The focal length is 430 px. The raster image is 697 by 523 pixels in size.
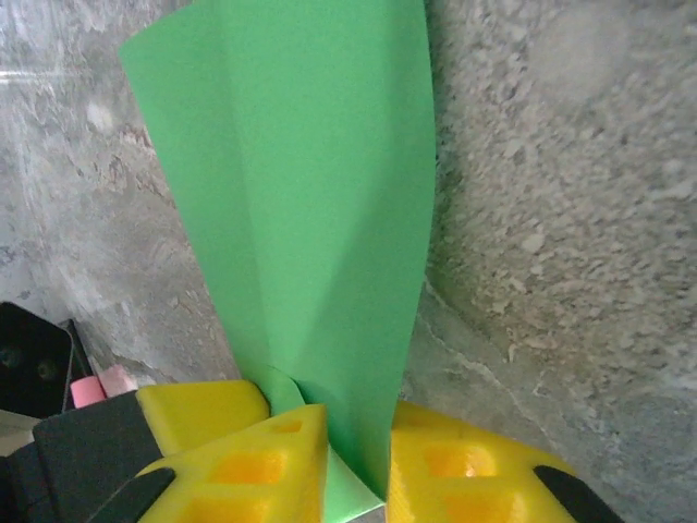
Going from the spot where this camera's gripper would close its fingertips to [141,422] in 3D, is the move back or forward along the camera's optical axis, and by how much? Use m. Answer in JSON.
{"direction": "forward", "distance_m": 0.032}

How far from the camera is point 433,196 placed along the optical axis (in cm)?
7.6

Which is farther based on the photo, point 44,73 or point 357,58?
point 44,73

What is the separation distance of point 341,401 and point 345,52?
78 millimetres

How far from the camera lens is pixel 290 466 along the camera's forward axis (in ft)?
0.213

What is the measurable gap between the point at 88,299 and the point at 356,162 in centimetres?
31.6

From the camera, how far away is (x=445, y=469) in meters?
0.072

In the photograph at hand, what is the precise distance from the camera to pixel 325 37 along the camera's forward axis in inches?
3.11

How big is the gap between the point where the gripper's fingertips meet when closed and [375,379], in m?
0.010

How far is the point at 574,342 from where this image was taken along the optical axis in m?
0.067

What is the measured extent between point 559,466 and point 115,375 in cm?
34.9

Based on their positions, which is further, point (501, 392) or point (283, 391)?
point (283, 391)

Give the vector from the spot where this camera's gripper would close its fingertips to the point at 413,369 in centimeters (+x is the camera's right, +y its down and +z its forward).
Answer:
(1.3, -1.1, 0.2)

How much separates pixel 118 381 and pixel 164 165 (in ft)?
0.858

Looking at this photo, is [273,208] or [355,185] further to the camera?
[273,208]

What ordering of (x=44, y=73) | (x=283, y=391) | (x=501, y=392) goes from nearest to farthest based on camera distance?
1. (x=501, y=392)
2. (x=283, y=391)
3. (x=44, y=73)

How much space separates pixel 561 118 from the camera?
0.195 feet

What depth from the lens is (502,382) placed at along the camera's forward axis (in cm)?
7.9

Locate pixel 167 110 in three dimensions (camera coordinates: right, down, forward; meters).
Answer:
(-0.056, -0.047, 0.130)

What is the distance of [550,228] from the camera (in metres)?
0.065

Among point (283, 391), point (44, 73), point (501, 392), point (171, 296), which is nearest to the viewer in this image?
point (501, 392)

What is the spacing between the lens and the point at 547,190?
6.4 cm

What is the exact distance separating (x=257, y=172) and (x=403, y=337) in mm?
55

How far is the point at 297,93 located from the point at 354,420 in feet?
0.243

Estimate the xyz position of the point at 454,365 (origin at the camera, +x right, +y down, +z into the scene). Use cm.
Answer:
(2.1, 2.1, 8.6)

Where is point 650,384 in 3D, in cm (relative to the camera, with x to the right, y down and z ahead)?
(4.4, 1.8, 6.1)

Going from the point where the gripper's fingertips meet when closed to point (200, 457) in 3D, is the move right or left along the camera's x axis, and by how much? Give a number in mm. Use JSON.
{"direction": "left", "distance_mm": 25}
